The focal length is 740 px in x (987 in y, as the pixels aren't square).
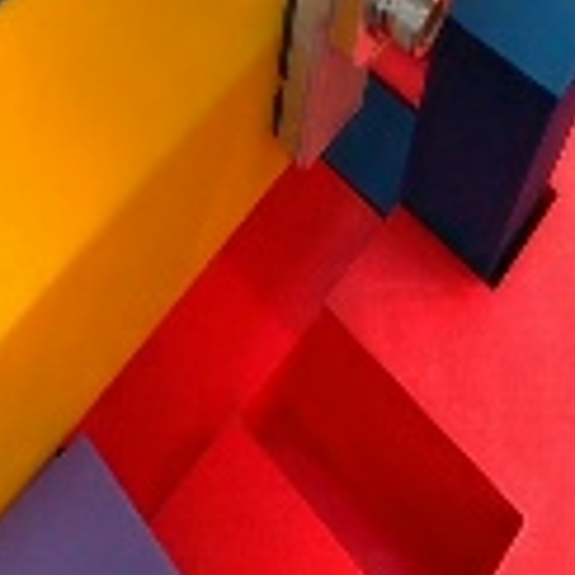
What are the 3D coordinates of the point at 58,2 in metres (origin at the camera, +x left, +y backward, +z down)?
(0.038, -0.116, -0.035)

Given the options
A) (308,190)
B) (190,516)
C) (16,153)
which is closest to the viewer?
(16,153)

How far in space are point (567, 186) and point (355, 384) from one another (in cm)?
7.5

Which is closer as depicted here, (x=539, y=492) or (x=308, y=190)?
(x=539, y=492)

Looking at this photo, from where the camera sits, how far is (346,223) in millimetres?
225

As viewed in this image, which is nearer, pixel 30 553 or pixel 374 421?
pixel 30 553

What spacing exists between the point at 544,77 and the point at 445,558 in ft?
0.355

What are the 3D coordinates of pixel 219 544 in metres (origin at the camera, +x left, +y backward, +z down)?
(0.016, -0.177, 0.045)

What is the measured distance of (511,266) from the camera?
22.9 cm

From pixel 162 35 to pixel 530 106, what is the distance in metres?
0.090

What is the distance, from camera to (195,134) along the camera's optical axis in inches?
4.40

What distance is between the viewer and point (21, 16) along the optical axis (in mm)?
114

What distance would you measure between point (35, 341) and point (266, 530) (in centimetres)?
9.0

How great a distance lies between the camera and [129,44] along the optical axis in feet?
0.374

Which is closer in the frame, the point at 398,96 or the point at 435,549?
the point at 435,549

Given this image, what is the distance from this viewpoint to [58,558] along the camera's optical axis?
4.76 inches

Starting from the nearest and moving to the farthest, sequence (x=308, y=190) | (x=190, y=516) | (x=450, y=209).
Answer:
(x=190, y=516) < (x=450, y=209) < (x=308, y=190)

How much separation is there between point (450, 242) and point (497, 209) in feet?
0.069

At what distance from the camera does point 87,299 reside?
0.355 feet

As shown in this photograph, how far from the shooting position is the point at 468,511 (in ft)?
0.661

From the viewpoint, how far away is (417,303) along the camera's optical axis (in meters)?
0.204

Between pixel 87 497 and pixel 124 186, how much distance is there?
4.4cm

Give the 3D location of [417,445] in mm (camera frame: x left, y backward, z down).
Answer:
(-33, -203, 30)
